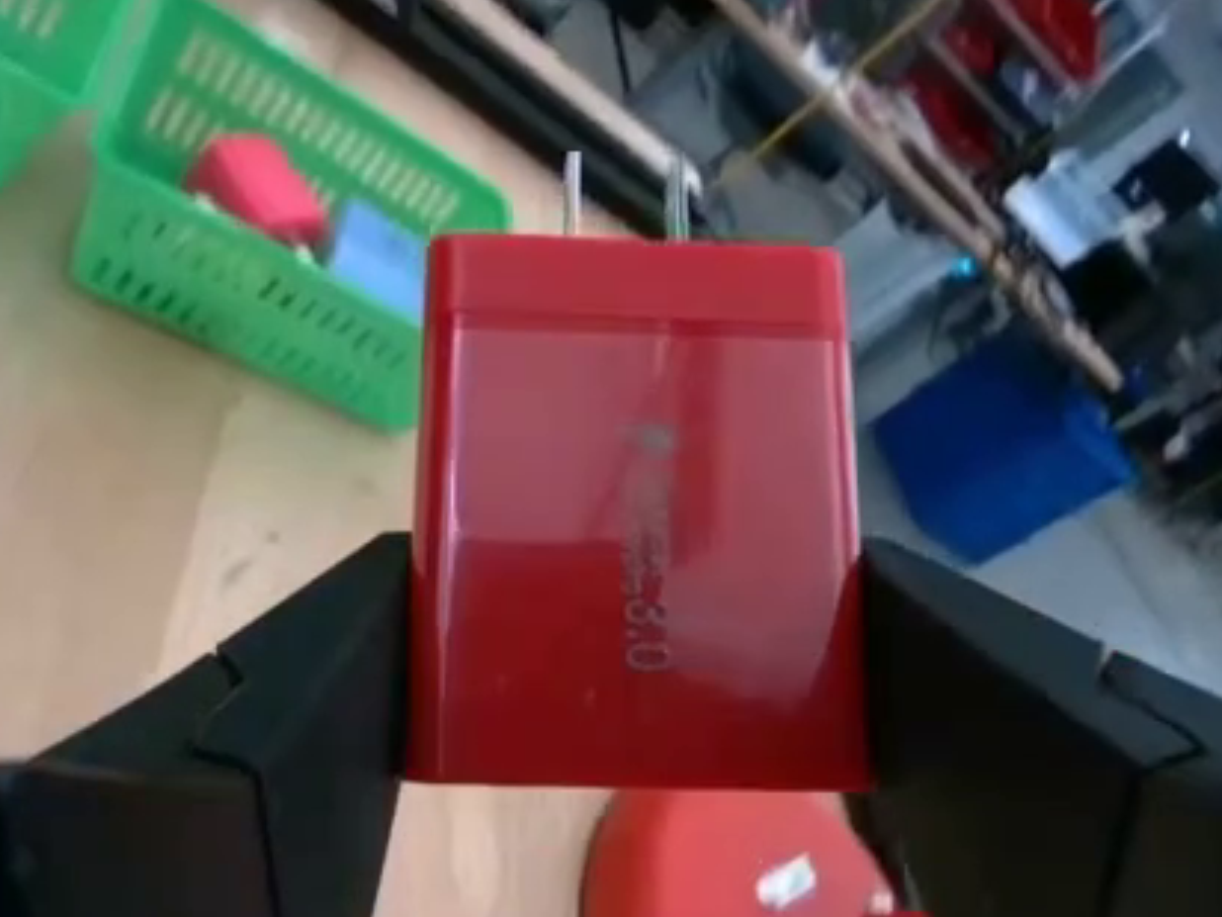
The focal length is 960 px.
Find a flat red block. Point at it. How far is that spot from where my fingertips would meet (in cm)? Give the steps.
Where the fingertips would meet: pixel (623, 570), depth ≈ 10.9 cm
Flat red block: pixel (636, 550), depth ≈ 9.3 cm
Ahead = object depth − fingertip depth = 9.3 − 10.9 = -1.6 cm
Right of the fingertips ≈ 0.0 cm
Down from the fingertips ≈ -0.5 cm
Total distance = √(ahead² + right² + down²) = √((-1.6)² + 0.0² + (-0.5)²) = 1.7 cm
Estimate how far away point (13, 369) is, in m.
0.265
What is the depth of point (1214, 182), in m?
4.254
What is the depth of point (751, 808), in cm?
32.6
